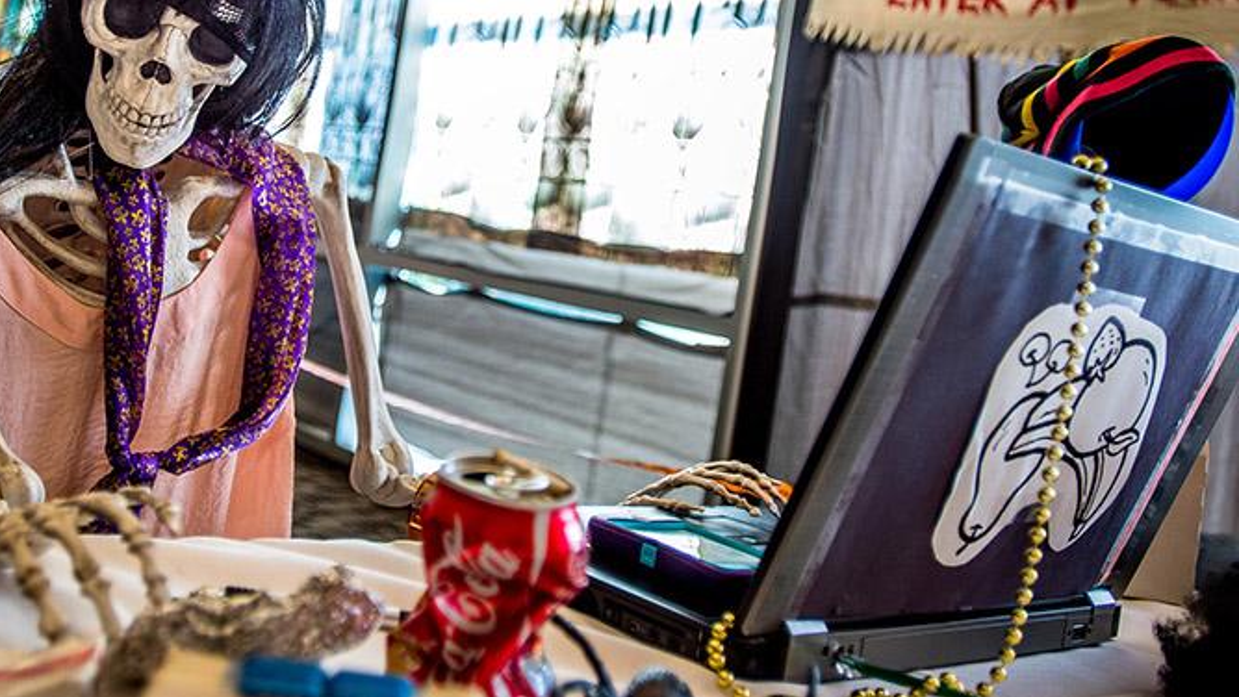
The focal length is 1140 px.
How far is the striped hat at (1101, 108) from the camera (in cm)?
87.7
